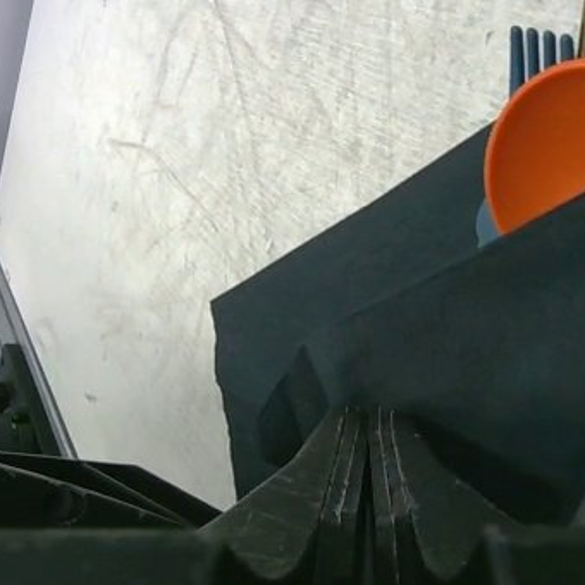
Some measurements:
Imagine arms parked at each side of the frame. Which arm, right or left, would need to stretch less to reach the orange spoon bowl at (580, 133)?
Right.
To move the paper napkin at (511, 348) farther from the middle of the picture, which way would it have to go, right or left?
Right.
Which half of the photo could be discarded by mistake without losing the part of the orange spoon bowl at (580, 133), right or left?
Left.
